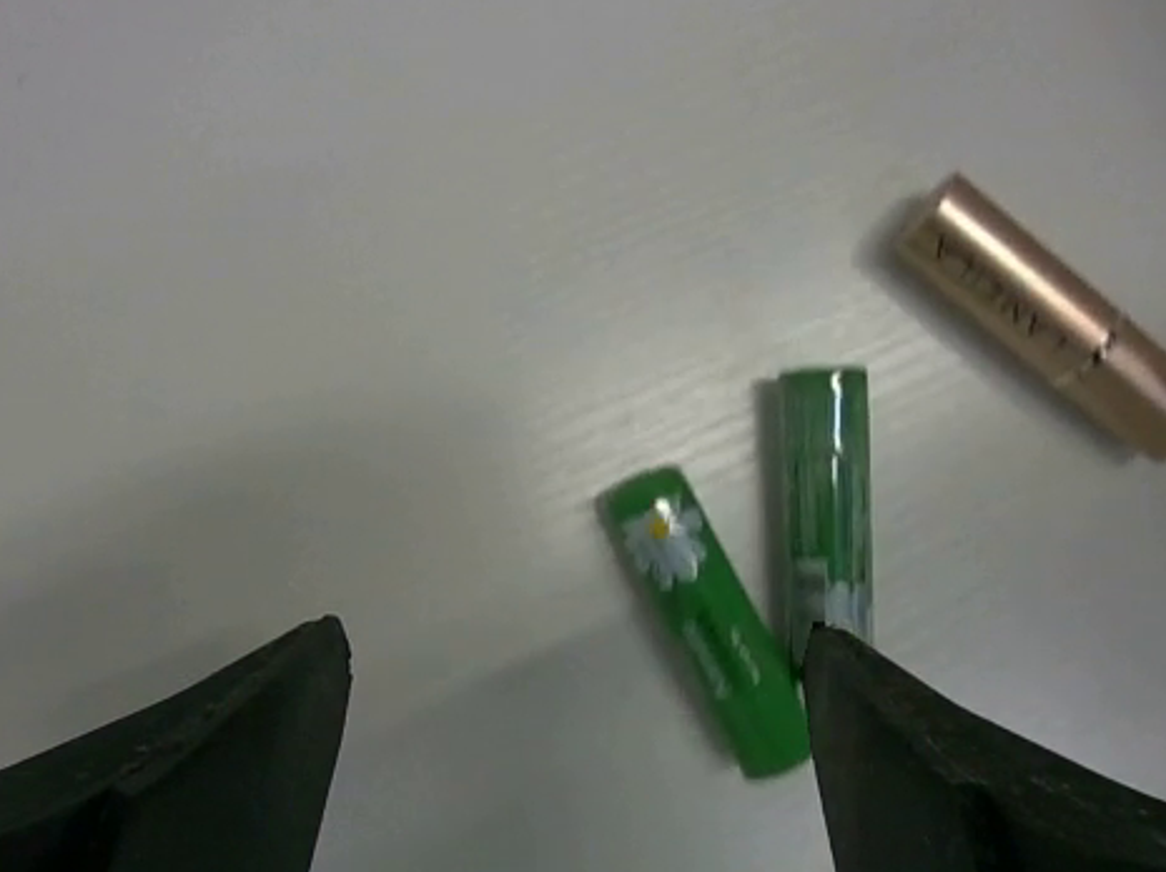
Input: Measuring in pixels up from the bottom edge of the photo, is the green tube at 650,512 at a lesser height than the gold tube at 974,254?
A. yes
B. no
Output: A
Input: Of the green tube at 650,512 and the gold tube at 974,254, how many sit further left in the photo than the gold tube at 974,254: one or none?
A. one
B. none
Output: A
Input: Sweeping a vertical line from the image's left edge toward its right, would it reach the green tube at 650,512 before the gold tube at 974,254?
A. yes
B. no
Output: A
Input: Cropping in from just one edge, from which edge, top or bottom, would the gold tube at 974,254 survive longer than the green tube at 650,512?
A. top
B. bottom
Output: B
